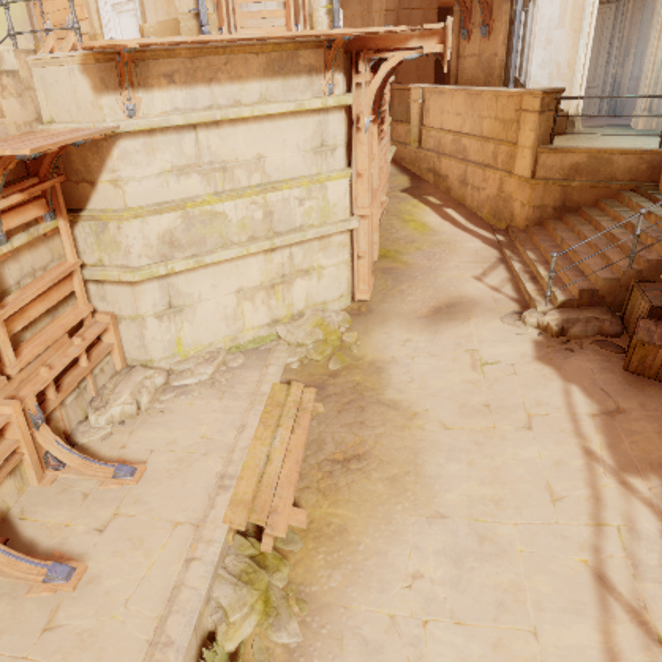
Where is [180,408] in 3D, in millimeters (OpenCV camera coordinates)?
(-2330, 1157, 7701)

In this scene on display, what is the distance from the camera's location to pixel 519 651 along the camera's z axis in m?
5.48

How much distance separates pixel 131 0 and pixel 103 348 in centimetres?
682

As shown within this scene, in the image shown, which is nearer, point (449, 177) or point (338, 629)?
point (338, 629)

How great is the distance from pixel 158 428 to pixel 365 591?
137 inches

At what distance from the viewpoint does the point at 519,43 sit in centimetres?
1162

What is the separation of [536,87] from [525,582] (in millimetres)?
9765

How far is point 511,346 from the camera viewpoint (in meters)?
8.82

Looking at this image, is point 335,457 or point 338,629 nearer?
point 338,629

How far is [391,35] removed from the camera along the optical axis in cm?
798

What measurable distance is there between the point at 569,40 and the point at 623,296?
6.53 m

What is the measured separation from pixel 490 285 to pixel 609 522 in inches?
202

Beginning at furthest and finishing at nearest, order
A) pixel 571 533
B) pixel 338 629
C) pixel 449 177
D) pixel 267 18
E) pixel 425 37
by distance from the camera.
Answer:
pixel 449 177 → pixel 267 18 → pixel 425 37 → pixel 571 533 → pixel 338 629

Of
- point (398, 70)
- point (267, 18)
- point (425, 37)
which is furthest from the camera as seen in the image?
point (398, 70)

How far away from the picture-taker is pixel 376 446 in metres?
7.36

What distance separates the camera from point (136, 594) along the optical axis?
16.8 ft

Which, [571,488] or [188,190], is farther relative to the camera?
[188,190]

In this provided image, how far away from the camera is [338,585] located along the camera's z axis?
236 inches

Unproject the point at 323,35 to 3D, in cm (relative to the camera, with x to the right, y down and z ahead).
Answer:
(-13, -449, 727)

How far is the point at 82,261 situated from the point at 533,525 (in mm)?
7167

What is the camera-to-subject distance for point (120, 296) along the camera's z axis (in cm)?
776

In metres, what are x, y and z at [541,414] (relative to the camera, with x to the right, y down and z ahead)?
(2.91, 1.13, 7.65)

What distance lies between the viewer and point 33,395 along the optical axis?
20.1ft
